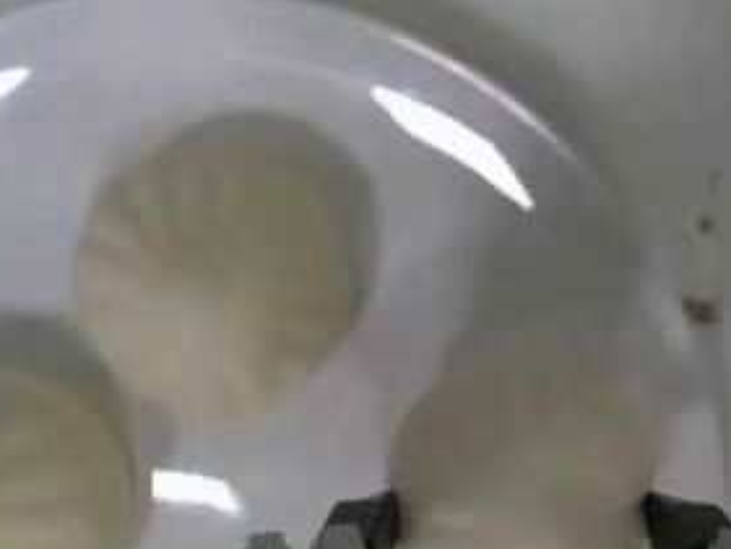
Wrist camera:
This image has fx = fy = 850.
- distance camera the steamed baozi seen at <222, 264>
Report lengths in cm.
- Depth: 28.6 cm.
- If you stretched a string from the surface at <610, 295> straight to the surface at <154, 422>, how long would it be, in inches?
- That's roughly 6.4 in.
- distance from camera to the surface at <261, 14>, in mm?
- Looks like 288 mm.
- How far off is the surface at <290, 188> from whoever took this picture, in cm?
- About 29.0 cm from the camera.
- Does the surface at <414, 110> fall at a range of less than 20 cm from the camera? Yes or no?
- no
